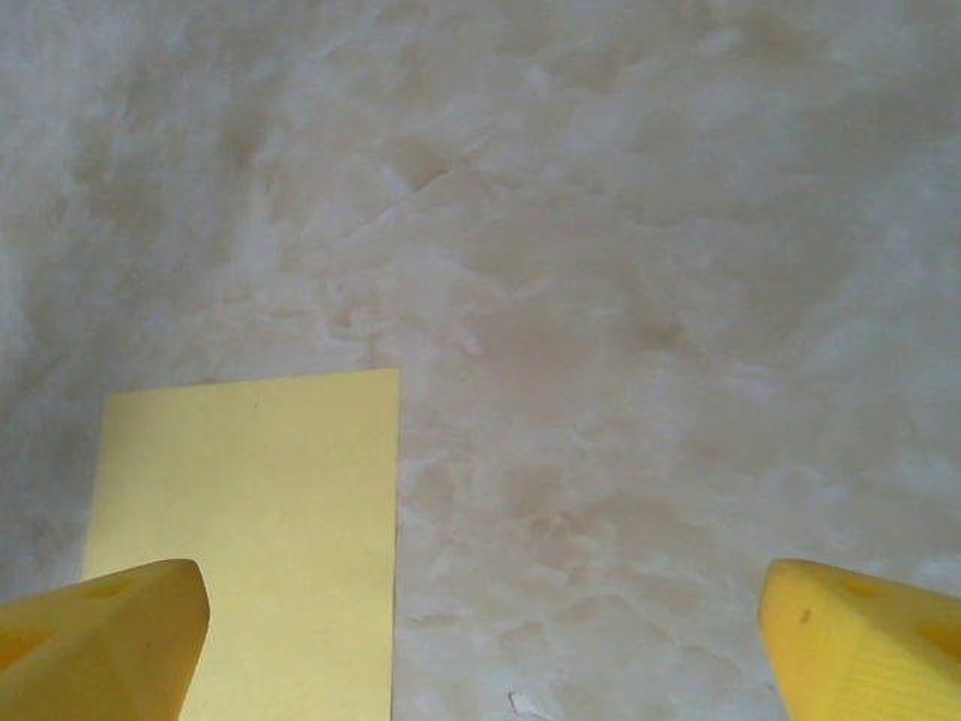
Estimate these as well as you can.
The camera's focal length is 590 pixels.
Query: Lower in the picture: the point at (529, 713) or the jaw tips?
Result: the point at (529, 713)
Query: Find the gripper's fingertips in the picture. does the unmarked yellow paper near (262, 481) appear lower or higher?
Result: higher
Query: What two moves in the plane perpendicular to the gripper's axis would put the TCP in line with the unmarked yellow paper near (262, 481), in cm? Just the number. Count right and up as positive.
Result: -10.8, -10.5
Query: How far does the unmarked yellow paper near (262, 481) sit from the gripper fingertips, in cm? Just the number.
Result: 22.6
